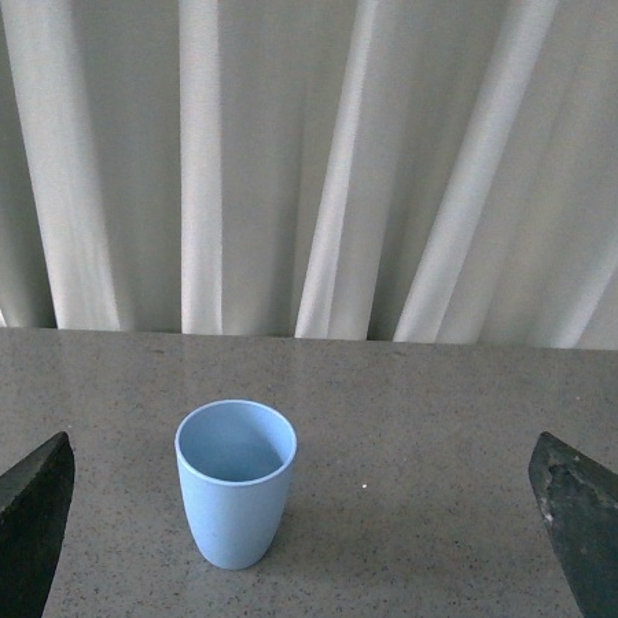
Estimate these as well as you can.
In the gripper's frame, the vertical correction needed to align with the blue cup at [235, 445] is 204 millimeters down.
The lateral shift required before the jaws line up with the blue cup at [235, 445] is 16 millimeters to the left.
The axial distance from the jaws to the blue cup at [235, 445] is 235 millimeters.
